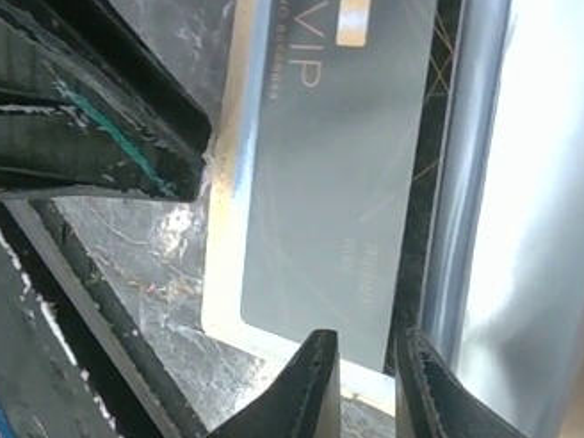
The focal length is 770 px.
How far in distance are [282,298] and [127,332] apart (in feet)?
0.316

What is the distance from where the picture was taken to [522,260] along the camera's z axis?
141 mm

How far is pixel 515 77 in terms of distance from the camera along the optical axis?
142 millimetres

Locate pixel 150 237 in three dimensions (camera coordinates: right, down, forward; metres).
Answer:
(-0.044, 0.006, 0.249)

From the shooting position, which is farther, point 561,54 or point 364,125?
point 364,125

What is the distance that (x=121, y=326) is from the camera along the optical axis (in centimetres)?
26.7

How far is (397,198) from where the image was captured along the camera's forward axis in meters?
0.159

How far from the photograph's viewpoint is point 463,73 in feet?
0.494

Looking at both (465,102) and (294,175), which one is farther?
(294,175)

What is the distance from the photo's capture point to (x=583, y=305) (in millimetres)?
131

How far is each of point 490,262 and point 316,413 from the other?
6.3 centimetres

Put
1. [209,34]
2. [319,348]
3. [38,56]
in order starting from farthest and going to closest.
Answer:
[209,34] → [38,56] → [319,348]

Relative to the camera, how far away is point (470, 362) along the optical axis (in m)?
0.151

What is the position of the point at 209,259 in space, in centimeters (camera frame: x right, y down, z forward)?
(-2.3, 1.2, 22.2)

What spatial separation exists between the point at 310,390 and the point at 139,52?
0.376 ft

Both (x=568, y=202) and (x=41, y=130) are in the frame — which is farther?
(x=41, y=130)

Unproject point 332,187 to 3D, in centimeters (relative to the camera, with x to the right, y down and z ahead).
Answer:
(0.9, -0.7, 17.3)

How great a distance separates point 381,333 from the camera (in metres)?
0.162

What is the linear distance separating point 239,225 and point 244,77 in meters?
0.037

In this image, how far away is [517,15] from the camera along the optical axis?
5.61 inches

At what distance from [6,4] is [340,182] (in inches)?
2.98

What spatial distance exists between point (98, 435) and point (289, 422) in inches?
7.71

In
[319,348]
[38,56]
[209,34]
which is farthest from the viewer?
[209,34]
